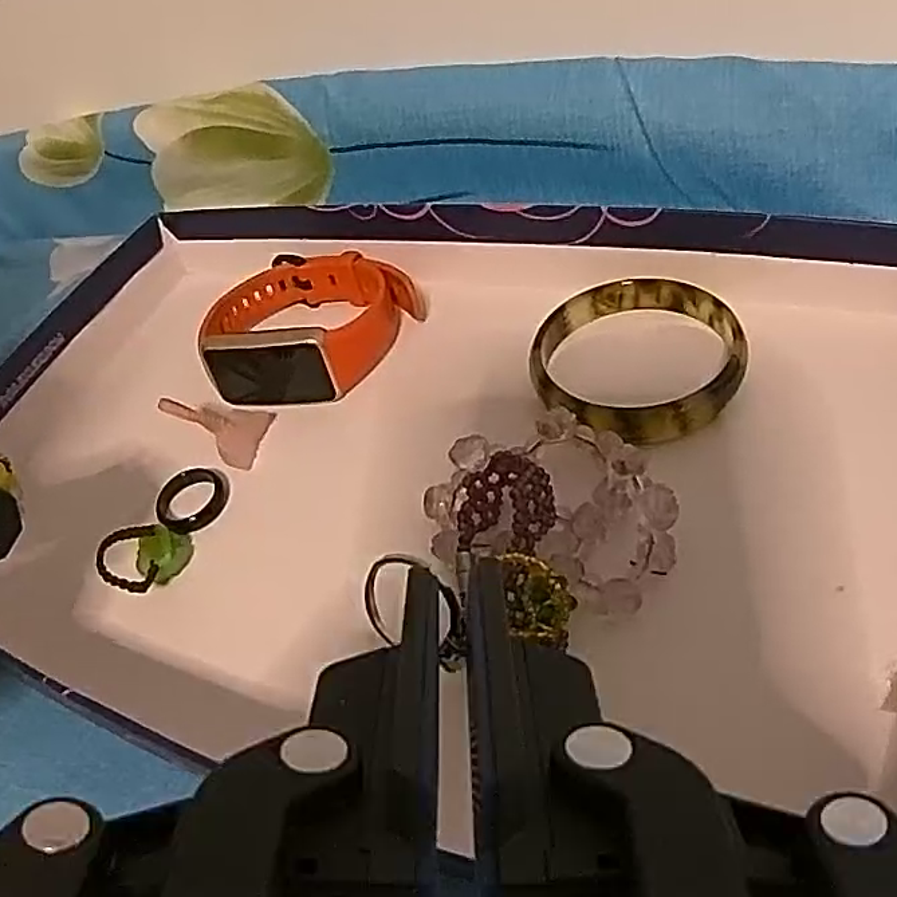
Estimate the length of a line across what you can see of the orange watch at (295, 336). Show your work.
Physical size ≈ 7.0 cm
Opposite edges: (217, 392), (394, 267)
Apparent size = √((394 − 217)² + (392 − 267)²) = 217 px
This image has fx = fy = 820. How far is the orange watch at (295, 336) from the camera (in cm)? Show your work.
Distance from the camera = focal length × physical size / apparent size = 820 × 7.0 / 217 = 26.5 cm
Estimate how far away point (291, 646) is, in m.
0.19
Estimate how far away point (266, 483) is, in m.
0.23
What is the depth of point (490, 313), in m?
0.26
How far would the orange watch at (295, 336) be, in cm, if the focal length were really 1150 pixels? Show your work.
Distance from the camera = focal length × physical size / apparent size = 1150 × 7.0 / 217 = 37.1 cm
